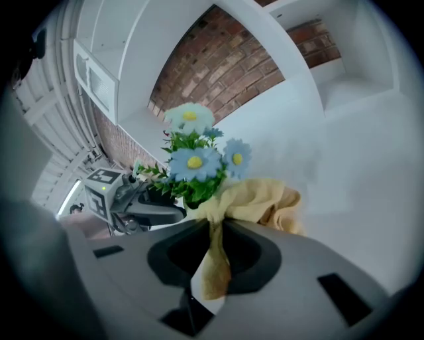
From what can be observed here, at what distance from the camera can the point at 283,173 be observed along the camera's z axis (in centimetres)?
17.1

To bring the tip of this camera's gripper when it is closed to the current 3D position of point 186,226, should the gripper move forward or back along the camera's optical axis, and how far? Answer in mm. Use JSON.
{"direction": "back", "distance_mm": 26}

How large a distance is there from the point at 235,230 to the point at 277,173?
0.154 metres

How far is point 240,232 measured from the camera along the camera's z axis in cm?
7.2

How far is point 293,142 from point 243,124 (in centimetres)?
21.5

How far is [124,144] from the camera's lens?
128.7 cm

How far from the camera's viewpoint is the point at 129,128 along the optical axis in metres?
0.464

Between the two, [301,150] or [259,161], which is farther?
[259,161]

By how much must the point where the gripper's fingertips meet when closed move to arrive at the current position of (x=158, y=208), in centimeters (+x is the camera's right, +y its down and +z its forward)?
(-7.7, 0.5, 2.6)

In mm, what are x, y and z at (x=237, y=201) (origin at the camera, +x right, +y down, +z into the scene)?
(27, 39, 113)

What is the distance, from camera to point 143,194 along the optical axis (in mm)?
166

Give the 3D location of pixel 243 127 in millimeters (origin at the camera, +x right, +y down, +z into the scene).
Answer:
(108, -154, 350)

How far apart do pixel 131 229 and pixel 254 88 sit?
0.638m

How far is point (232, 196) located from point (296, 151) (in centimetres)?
16.9

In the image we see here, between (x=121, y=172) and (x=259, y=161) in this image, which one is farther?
(x=259, y=161)

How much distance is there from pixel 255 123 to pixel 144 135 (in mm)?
612

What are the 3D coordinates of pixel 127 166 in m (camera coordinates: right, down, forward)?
(-2.328, -0.061, 2.197)

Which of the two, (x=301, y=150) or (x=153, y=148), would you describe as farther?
(x=153, y=148)

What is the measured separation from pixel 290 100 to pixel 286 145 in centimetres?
19.4

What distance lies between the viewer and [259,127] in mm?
285

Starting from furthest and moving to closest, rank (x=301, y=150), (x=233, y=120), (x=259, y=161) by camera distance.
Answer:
(x=233, y=120)
(x=259, y=161)
(x=301, y=150)

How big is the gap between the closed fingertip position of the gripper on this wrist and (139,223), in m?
0.124

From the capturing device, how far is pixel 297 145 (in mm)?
171

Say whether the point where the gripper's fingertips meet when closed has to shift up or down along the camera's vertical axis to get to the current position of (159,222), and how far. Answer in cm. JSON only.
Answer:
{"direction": "down", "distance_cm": 2.6}

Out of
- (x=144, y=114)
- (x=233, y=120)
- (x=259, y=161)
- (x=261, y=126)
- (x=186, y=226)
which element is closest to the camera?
(x=186, y=226)

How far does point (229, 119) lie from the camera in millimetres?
451

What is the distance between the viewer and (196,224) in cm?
8.9
